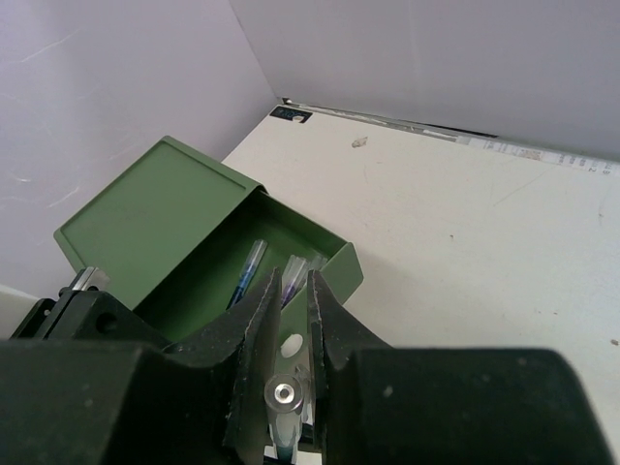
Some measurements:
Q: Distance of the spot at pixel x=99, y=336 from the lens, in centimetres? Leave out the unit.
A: 13.2
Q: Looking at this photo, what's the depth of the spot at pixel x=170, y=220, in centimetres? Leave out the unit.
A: 35.9
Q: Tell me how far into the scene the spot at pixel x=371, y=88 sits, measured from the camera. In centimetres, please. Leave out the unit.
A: 69.9
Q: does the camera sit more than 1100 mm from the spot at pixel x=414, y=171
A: nope
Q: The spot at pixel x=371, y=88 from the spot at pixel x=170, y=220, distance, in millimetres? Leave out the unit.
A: 493
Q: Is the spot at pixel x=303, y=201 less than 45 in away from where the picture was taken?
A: yep
